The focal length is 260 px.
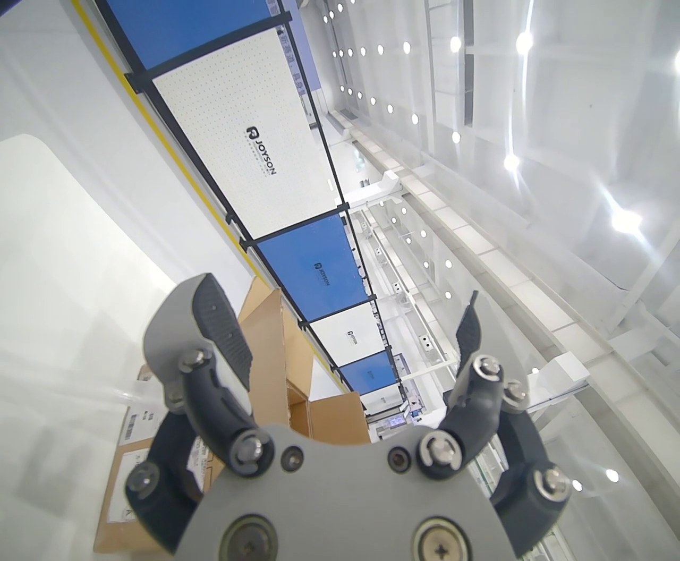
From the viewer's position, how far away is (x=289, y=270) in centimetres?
302.6

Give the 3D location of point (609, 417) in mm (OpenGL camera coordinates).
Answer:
(6779, -3539, -5908)

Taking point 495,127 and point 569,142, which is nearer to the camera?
point 569,142

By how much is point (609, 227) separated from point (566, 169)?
77.80 inches

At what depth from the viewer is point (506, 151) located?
27.179 ft

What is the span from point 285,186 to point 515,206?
9190mm

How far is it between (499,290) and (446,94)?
25.089ft

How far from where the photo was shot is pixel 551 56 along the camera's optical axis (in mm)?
5787

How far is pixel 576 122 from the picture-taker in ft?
19.971

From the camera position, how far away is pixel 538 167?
24.618ft

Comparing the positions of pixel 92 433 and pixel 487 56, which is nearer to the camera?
pixel 92 433

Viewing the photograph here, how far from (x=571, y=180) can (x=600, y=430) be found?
6.866 metres

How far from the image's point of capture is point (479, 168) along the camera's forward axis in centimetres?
950.0

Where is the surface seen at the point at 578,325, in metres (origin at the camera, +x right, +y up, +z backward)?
(6.877, -1.335, -7.185)

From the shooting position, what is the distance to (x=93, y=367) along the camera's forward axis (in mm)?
318

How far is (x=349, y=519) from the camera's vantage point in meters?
0.069

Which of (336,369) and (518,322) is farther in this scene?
(518,322)

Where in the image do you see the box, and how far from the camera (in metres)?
(276, 339), 0.299 metres
